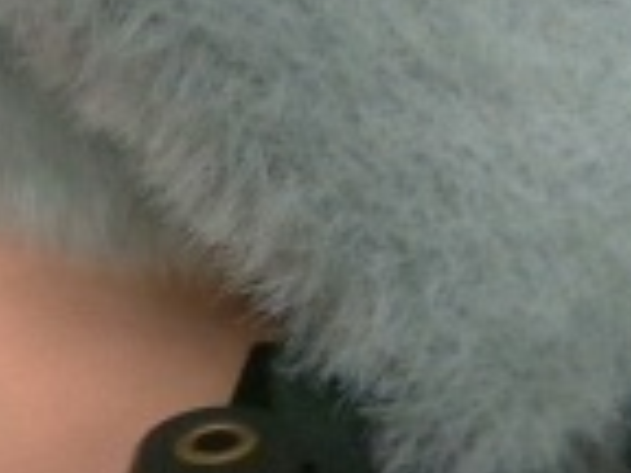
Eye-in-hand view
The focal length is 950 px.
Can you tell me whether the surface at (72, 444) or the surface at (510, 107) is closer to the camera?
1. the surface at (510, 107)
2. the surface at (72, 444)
1.
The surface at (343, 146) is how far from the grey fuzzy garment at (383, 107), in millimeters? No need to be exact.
5 millimeters.
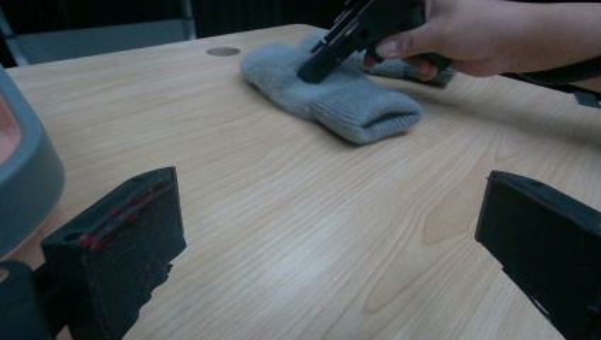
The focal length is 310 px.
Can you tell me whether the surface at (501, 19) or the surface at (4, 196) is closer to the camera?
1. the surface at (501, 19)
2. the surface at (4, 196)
2.
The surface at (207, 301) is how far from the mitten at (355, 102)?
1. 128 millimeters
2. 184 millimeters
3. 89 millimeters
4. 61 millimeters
2.
